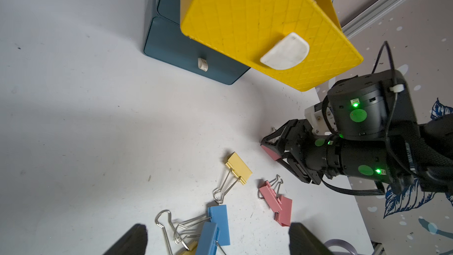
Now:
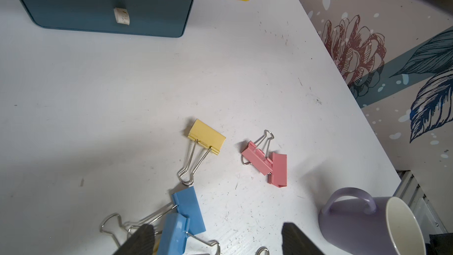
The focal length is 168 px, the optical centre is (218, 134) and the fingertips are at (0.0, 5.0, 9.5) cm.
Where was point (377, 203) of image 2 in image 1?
out of view
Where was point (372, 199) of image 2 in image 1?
[356, 253]
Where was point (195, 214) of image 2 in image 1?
[223, 228]
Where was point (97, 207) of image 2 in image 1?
[156, 201]
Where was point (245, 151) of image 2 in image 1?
[263, 188]
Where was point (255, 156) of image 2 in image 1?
[270, 194]
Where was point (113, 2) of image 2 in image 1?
[199, 53]
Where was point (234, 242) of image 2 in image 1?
out of view
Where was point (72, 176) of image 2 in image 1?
[144, 172]
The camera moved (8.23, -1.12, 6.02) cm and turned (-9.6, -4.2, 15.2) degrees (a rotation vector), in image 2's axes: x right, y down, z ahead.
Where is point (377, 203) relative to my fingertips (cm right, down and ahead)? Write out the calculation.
Match in image 1: out of view, so can't triangulate
Estimated depth ~ 23.1 cm
Right of the camera ~ 21.9 cm
Down from the camera ~ 8.9 cm
Offset = (right, down, depth) - fingertips = (21.9, 8.9, 23.1) - (0.0, 5.0, 9.5) = (21.9, 3.9, 13.6) cm
Between the fingers? no
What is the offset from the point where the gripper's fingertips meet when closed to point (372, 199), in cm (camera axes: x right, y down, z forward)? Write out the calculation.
Match in image 1: (356, 253)
Lens distortion: small, but non-square pixels can throw off triangulation
Estimated depth ~ 22.5 cm
Right of the camera ~ 20.8 cm
Down from the camera ~ 8.1 cm
Offset = (right, down, depth) - fingertips = (20.8, 8.1, 22.5) - (0.0, 5.0, 9.5) = (20.8, 3.1, 13.0) cm
Between the fingers? no
